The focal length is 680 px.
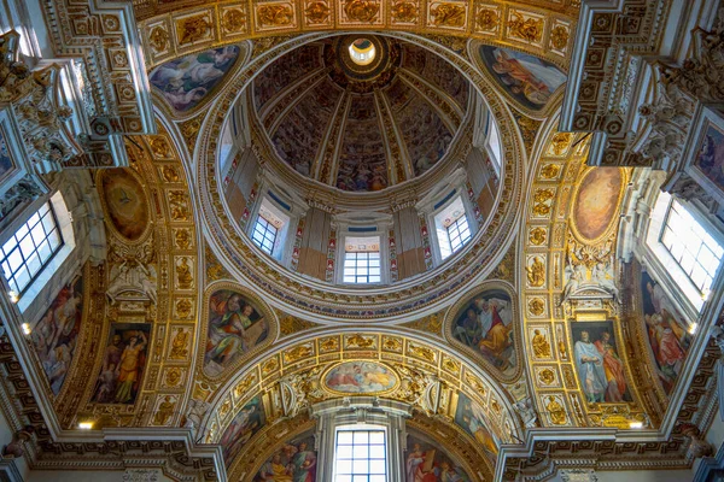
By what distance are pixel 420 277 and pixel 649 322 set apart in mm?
6056

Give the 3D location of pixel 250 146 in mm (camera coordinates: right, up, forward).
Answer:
(-3629, 3080, 21984)

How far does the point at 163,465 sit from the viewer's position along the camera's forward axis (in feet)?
48.4

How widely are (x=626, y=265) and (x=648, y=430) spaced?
4247mm

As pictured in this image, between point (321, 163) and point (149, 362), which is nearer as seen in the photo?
point (149, 362)

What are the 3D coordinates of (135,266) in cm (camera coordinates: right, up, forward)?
(-585, -67, 1747)

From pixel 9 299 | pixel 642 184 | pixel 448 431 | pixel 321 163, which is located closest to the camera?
pixel 9 299

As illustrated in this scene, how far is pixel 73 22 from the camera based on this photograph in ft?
33.0

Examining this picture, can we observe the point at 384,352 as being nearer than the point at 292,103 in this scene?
Yes

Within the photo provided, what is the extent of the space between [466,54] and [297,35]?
12.4 feet

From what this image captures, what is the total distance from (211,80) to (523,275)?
30.1 feet

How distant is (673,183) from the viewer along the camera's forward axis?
1017 centimetres

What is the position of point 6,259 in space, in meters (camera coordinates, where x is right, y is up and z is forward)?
(-7.41, -0.39, 14.09)

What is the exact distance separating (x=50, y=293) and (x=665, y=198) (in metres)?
14.4

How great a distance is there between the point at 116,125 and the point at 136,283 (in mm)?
7103

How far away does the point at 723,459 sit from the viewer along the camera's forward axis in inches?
505

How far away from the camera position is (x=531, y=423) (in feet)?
52.0

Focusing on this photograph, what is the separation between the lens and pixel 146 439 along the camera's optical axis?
14820 mm

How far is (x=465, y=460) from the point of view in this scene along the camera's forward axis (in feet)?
61.8

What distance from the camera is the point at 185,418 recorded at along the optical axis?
15.9 metres

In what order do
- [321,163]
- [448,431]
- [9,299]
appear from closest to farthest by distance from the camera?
1. [9,299]
2. [448,431]
3. [321,163]

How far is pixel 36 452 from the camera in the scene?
1473 centimetres

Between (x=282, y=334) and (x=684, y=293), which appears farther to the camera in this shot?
(x=282, y=334)
